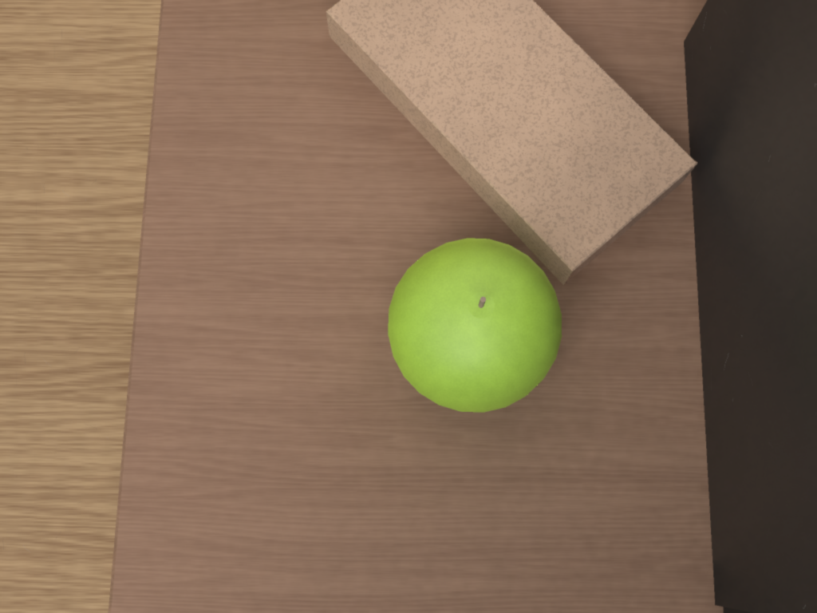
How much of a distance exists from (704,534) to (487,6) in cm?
29.9

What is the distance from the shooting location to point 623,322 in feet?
1.610

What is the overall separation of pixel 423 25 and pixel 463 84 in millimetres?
40

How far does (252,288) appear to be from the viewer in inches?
19.43

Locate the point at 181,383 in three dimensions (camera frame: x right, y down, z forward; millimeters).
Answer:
(-117, 40, 481)

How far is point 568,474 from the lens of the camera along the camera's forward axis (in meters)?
0.471

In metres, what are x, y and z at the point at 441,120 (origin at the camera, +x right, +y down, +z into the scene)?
(0.017, -0.097, 0.488)

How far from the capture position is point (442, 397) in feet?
1.410

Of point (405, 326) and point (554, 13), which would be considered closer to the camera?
point (405, 326)

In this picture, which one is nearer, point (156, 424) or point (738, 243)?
point (738, 243)

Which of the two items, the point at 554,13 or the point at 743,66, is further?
the point at 554,13

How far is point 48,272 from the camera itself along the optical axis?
112.6 centimetres

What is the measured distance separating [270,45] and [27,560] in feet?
2.486

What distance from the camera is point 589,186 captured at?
0.480 metres

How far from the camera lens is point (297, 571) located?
458 mm

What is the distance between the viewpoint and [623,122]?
48.9 centimetres

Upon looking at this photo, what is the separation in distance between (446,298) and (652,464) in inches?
5.81
